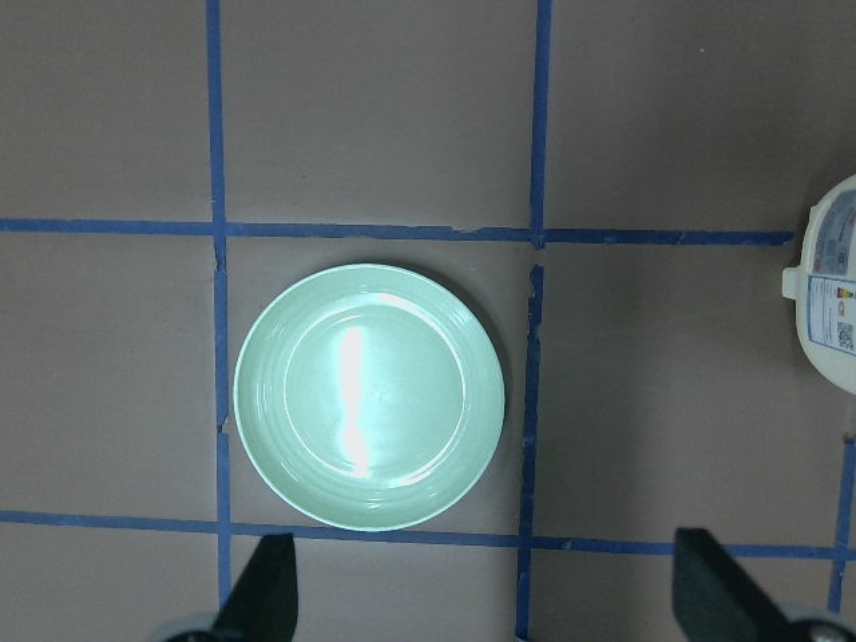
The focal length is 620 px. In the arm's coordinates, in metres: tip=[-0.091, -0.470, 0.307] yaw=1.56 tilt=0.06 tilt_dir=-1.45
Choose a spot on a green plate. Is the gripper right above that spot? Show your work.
Green plate: pixel (368, 396)
Going straight down, the gripper lands at: (472, 352)
Error right in the image ≈ -0.081 m
Error up in the image ≈ -0.036 m
Image right, in the arm's axes = (cos(yaw), sin(yaw)) = (cos(1.56), sin(1.56)) = (0.011, 1.000)
Image up, in the arm's axes = (-sin(yaw), cos(yaw)) = (-1.000, 0.011)
Move = error right * image right + error up * image up = -0.081 * (0.011, 1.000) + (-0.036) * (-1.000, 0.011) = (0.035, -0.081) m
Target = tip + move = (-0.091, -0.470) + (0.035, -0.081) = (-0.056, -0.551) m
Distance to move = sqrt(0.035^2 + (-0.081)^2) = 0.088 m
Lined up (within 0.02 m)? 0.088 >= 0.02, so no
